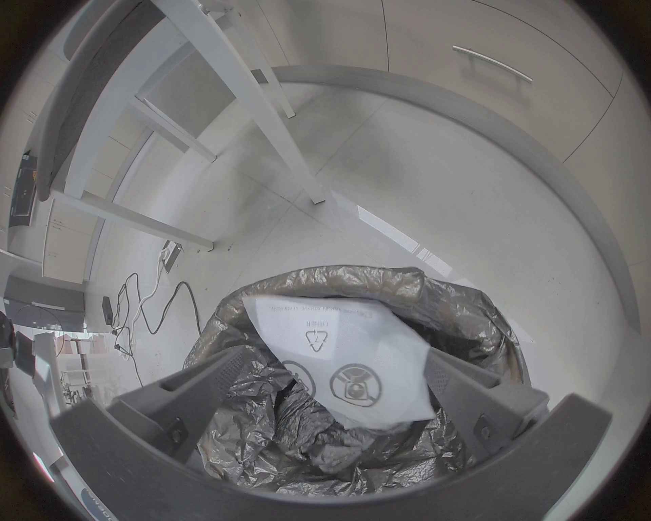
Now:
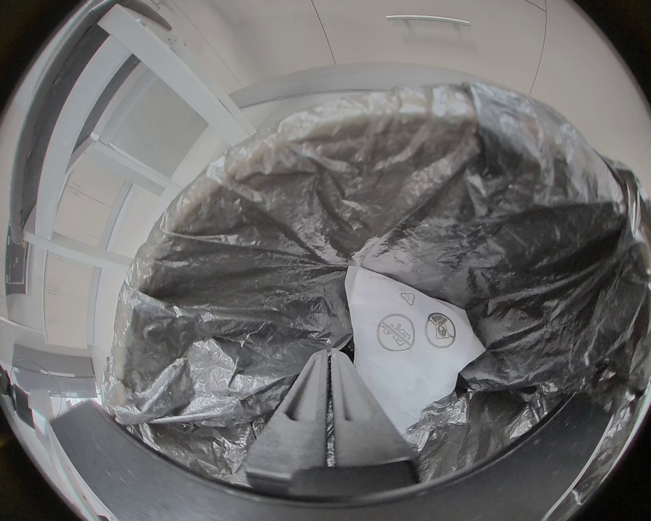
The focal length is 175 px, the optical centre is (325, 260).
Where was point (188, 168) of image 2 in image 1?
[218, 131]
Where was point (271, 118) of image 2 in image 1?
[311, 104]
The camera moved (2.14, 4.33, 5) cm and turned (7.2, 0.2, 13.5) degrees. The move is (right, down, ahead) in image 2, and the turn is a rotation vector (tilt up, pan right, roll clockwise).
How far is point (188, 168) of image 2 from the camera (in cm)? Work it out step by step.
Match in image 1: (218, 131)
Lens distortion: too large to triangulate
Depth ≈ 60.0 cm
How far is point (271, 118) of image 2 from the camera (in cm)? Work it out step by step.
Match in image 1: (311, 104)
Lens distortion: too large to triangulate
Depth ≈ 48.3 cm
